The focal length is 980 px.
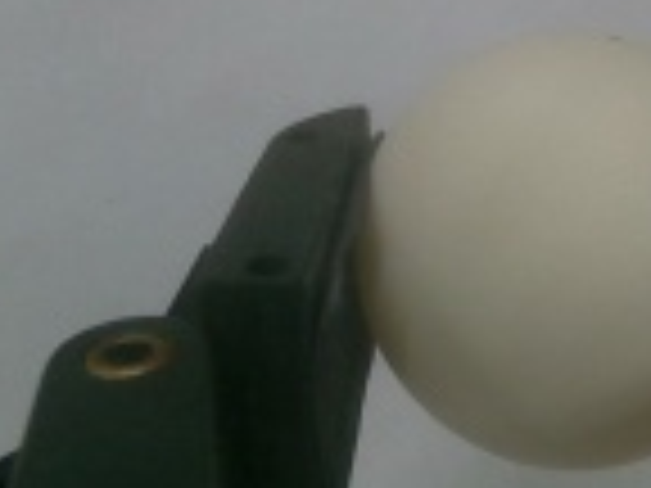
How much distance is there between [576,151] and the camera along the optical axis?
2.61 inches

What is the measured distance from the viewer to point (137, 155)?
20.6 centimetres

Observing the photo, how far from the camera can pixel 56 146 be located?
0.206m

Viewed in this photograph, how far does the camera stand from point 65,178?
7.99 inches

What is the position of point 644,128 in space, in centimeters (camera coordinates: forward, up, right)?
(6.6, 0.8, 2.2)

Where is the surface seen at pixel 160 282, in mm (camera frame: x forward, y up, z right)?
(194, -7, -30)

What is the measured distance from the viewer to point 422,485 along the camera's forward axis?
7.04 inches

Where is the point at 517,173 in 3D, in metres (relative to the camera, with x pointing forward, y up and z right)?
(0.067, 0.005, 0.013)

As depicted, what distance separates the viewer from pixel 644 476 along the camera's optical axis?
18.1 cm

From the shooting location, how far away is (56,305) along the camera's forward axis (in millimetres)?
191

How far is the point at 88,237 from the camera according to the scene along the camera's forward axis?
197 millimetres

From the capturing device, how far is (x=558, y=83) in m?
0.069
